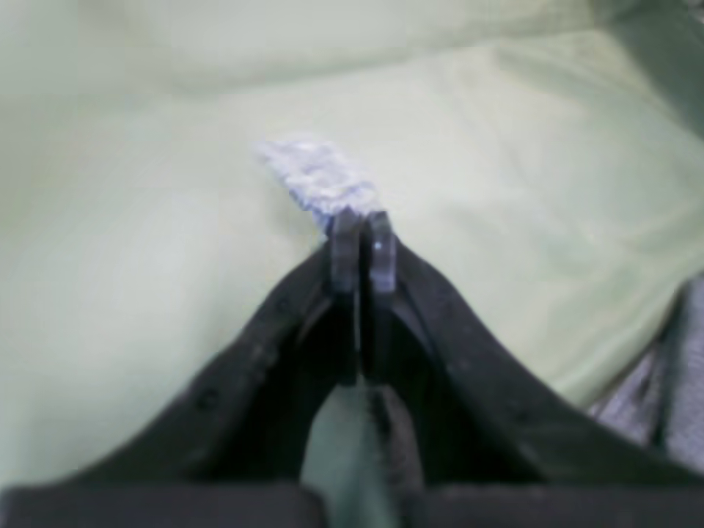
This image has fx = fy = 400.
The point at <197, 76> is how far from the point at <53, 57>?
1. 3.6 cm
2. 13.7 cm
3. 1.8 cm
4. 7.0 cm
4. 7.0 cm
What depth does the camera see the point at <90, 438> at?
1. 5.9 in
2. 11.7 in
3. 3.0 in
1. 5.9 in
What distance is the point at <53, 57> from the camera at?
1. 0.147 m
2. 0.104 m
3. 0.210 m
3. 0.210 m
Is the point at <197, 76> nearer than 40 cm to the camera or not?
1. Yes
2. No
1. Yes
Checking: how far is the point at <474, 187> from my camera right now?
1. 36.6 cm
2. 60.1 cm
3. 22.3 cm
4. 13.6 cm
3. 22.3 cm
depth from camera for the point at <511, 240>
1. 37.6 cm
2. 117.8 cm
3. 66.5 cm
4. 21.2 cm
4. 21.2 cm
